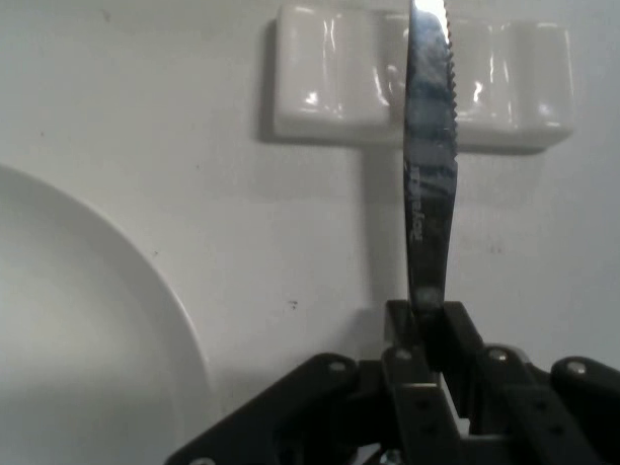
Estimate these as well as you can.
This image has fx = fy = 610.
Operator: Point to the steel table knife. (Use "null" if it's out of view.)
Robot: x=430, y=164
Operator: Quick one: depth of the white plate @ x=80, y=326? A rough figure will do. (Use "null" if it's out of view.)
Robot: 19 cm
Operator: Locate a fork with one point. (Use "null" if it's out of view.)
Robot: null
